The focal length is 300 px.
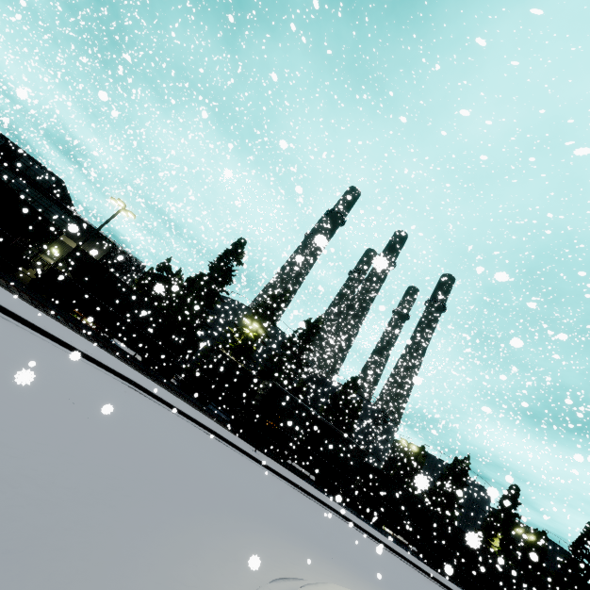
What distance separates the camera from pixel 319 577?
6.15 metres

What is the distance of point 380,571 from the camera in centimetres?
1086

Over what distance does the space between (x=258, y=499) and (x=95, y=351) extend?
34.4ft

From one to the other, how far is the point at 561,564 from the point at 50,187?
3696 inches

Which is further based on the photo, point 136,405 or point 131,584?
point 136,405

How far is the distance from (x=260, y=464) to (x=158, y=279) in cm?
2309

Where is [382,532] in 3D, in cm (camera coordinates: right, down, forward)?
(767, 2102, 2646)

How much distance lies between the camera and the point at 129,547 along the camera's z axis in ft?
10.1

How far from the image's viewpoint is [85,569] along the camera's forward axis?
8.00 feet

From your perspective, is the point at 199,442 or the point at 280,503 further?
the point at 199,442

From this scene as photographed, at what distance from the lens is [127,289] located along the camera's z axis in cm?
2349

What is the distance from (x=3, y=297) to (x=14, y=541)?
12.5 m

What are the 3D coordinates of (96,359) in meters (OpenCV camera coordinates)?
(-7.97, 2.61, 12.06)

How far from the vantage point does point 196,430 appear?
46.3 ft

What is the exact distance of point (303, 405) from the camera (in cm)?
2584

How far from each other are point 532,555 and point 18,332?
1439cm

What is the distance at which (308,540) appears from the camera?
27.8 ft

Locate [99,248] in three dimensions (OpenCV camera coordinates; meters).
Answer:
(-19.36, -4.57, 29.79)

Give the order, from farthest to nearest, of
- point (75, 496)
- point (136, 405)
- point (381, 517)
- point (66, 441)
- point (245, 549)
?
point (381, 517) → point (136, 405) → point (245, 549) → point (66, 441) → point (75, 496)

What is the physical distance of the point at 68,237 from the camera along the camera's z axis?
1142 inches

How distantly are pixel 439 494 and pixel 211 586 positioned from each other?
51.4 meters

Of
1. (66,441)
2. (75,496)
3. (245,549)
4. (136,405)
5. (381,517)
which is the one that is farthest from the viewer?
(381,517)

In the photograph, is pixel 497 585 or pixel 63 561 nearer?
pixel 63 561
